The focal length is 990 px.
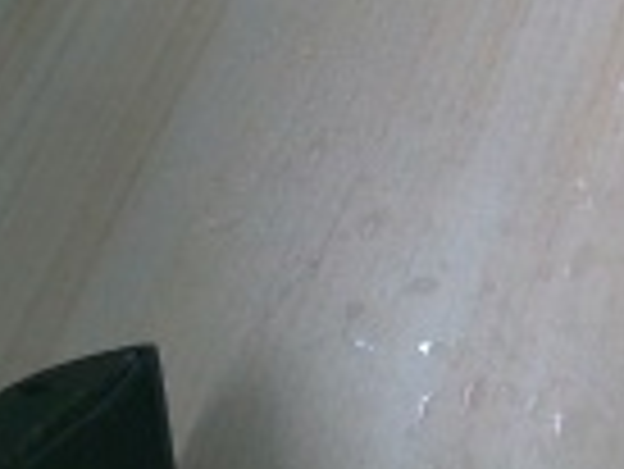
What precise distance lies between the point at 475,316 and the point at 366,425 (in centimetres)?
1.7

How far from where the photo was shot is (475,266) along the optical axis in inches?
4.37

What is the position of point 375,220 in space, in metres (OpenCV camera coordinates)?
(0.008, -0.002, 0.117)

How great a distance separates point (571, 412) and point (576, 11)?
56 millimetres

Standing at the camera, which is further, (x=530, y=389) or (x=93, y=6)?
(x=93, y=6)

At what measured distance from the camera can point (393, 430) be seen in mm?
103

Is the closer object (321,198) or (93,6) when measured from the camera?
(321,198)

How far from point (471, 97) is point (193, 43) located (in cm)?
3.7

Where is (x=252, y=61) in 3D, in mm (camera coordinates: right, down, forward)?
(-7, -22, 133)

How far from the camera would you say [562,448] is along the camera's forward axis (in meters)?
0.098

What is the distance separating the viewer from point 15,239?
0.411 feet

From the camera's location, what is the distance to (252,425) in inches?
4.20

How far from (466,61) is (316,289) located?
0.036 m

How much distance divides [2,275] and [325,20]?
0.164ft

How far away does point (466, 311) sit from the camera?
10.8 cm

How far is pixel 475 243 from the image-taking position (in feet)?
0.369

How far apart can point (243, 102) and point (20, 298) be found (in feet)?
0.113

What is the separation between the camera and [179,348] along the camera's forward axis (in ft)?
0.372

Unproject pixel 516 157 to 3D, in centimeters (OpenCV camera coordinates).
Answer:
(2.4, -0.9, 11.7)

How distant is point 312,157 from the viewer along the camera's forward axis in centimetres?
12.3
